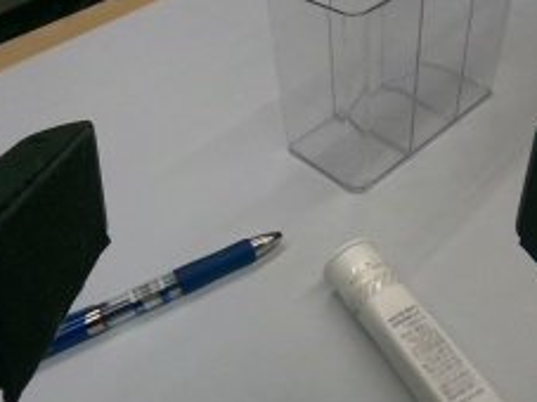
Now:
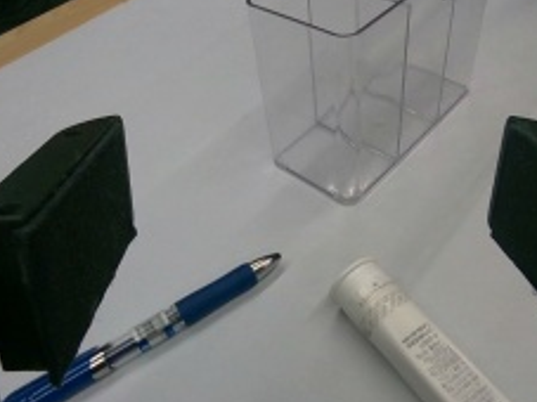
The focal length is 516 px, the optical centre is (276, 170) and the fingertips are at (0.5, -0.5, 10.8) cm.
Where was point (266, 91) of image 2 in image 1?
[282, 78]
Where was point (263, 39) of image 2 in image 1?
[281, 23]
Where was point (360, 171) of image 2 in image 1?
[372, 162]
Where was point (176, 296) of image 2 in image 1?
[175, 263]
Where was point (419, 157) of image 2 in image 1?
[434, 152]
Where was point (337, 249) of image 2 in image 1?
[339, 233]
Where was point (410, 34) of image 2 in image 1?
[424, 24]
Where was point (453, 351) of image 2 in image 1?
[438, 334]
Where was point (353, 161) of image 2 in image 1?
[366, 153]
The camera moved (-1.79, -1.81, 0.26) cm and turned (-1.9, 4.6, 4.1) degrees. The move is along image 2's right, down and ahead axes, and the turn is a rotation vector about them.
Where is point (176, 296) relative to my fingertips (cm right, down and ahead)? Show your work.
In image 1: (175, 263)
Lens distortion: small
Corrected for the turn = (175, 263) rotated by (1.9, -4.6, -4.1) degrees = (138, 256)
Parallax in y = 256 - 296 = -40 px
Pixels from centre = 256 - 170 = 86 px
Depth = (focal length * move down - pixels from centre * move ahead) / parallax = (516 * (-1.81) - 86 * 0.26) / (-40) = (-933.96 - 22.36) / (-40) = -956.32 / (-40) = 23.9 cm
Right of the camera = (x - centre x) * depth / focal length = (176 - 276) * 23.9 / 516 = -4.6 cm
Down from the camera = (y - centre y) * depth / focal length = (296 - 170) * 23.9 / 516 = 5.8 cm
Offset = (right, down, depth) - fingertips = (-4.6, 5.8, 23.9) - (0.5, -0.5, 10.8) = (-5.1, 6.3, 13.1) cm
Would the fingertips close on that exact spot? no
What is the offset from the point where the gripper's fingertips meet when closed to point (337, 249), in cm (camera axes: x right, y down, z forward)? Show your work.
In image 1: (339, 233)
Lens distortion: small
Corrected for the turn = (339, 233) rotated by (1.9, -4.6, -4.1) degrees = (301, 212)
Parallax in y = 212 - 249 = -37 px
Pixels from centre = 212 - 170 = 42 px
Depth = (focal length * move down - pixels from centre * move ahead) / parallax = (516 * (-1.81) - 42 * 0.26) / (-37) = (-933.96 - 10.92) / (-37) = -944.88 / (-37) = 25.5 cm
Right of the camera = (x - centre x) * depth / focal length = (337 - 276) * 25.5 / 516 = 3.0 cm
Down from the camera = (y - centre y) * depth / focal length = (249 - 170) * 25.5 / 516 = 3.9 cm
Offset = (right, down, depth) - fingertips = (3.0, 3.9, 25.5) - (0.5, -0.5, 10.8) = (2.5, 4.4, 14.7) cm
Would the fingertips close on that exact spot? no
